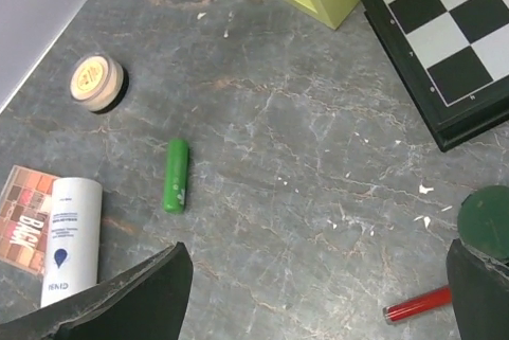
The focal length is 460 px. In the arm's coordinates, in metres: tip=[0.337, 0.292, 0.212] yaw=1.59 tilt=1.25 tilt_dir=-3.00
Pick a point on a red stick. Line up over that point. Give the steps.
Red stick: pixel (438, 297)
Where the gripper would land: (411, 313)
Gap right in the image ~ 0.019 m
Gap up in the image ~ 0.011 m
Image right, in the arm's axes = (cos(yaw), sin(yaw)) = (cos(1.59), sin(1.59)) = (-0.019, 1.000)
Image up, in the arm's axes = (-sin(yaw), cos(yaw)) = (-1.000, -0.019)
Move = gap right * image right + gap up * image up = 0.019 * (-0.019, 1.000) + 0.011 * (-1.000, -0.019) = (-0.011, 0.019) m
New position = tip + move = (0.337, 0.292) + (-0.011, 0.019) = (0.326, 0.311) m
Length of the move = sqrt((-0.011)**2 + 0.019**2) = 0.022 m
Already lined up (within 0.02 m)? 0.022 >= 0.02, so no
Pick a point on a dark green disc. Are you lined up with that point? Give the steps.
Dark green disc: pixel (497, 212)
Where the gripper would land: (411, 313)
Gap right in the image ~ 0.065 m
Gap up in the image ~ 0.067 m
Image right, in the arm's axes = (cos(yaw), sin(yaw)) = (cos(1.59), sin(1.59)) = (-0.019, 1.000)
Image up, in the arm's axes = (-sin(yaw), cos(yaw)) = (-1.000, -0.019)
Move = gap right * image right + gap up * image up = 0.065 * (-0.019, 1.000) + 0.067 * (-1.000, -0.019) = (-0.068, 0.064) m
New position = tip + move = (0.337, 0.292) + (-0.068, 0.064) = (0.269, 0.356) m
Length of the move = sqrt((-0.068)**2 + 0.064**2) = 0.093 m
Lined up (within 0.02 m)? 0.093 >= 0.02, so no
